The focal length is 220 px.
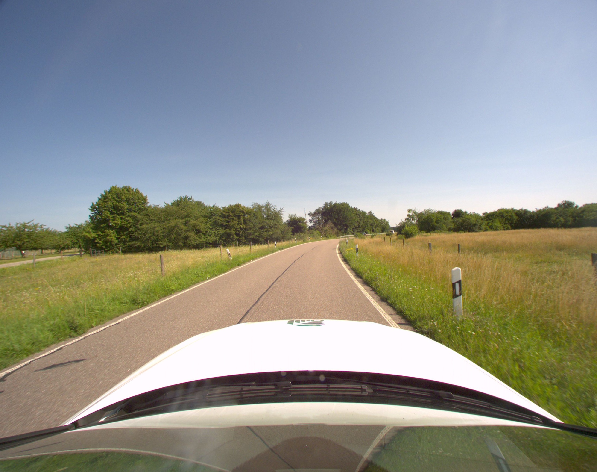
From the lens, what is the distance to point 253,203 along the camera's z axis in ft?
186

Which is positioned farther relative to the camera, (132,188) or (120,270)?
(132,188)

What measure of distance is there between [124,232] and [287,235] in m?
30.9

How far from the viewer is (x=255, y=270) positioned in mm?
10252

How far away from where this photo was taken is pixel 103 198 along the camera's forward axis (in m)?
38.9

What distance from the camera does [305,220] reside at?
6113 centimetres

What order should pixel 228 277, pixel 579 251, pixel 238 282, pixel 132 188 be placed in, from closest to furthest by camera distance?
pixel 238 282
pixel 228 277
pixel 579 251
pixel 132 188

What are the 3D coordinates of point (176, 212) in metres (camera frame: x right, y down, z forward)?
(-24.09, -4.16, 42.55)

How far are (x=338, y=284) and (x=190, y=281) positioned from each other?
17.4 feet

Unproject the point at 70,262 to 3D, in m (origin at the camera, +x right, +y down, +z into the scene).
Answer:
(-29.05, 3.42, 27.90)

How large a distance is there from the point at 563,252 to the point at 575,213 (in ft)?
303

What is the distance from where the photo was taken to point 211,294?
6276 millimetres

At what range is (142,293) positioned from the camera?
19.4 ft

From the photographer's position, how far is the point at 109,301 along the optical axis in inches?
207

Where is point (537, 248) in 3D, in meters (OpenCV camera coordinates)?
(18.33, 1.08, 17.41)

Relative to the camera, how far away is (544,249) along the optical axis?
18.6 metres

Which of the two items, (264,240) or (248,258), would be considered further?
(264,240)

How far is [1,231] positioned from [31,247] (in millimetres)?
4260

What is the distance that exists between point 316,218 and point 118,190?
54.1 meters

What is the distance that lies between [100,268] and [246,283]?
66.5 ft

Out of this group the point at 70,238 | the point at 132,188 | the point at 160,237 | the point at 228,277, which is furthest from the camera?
the point at 70,238

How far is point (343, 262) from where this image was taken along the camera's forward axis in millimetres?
12633
